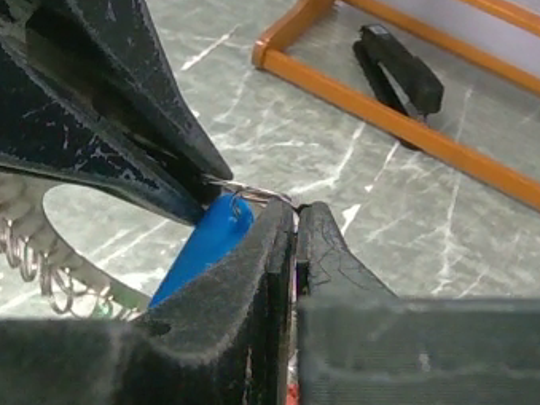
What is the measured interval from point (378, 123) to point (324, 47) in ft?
0.433

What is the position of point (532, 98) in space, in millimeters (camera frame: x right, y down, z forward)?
(303, -119, 690)

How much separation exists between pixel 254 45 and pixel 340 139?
157 mm

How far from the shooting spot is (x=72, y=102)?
0.113 metres

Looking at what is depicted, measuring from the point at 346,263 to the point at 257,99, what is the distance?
1.754 ft

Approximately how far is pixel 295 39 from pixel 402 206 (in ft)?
0.780

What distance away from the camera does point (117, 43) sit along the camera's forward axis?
0.371 ft

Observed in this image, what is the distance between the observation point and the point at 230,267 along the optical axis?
0.104 m

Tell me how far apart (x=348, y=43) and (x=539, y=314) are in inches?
27.46

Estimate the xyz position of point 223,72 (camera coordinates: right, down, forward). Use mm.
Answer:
(-47, -134, 644)

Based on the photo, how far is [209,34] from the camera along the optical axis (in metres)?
0.679

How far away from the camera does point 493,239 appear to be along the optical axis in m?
0.556

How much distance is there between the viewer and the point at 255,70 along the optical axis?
653 millimetres

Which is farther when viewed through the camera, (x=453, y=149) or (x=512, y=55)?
(x=512, y=55)

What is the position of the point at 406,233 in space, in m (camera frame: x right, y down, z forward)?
(0.121, 0.027, 0.548)

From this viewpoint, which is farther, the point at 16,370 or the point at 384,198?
the point at 384,198

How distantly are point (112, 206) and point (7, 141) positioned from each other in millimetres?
430

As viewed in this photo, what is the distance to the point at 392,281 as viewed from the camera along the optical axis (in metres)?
0.515

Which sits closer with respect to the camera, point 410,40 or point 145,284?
point 145,284

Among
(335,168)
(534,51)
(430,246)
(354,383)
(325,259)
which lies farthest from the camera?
(534,51)

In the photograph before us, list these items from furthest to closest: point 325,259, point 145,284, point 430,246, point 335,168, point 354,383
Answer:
point 335,168 > point 430,246 > point 145,284 > point 325,259 > point 354,383

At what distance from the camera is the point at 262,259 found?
106 mm

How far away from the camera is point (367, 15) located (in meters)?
0.740
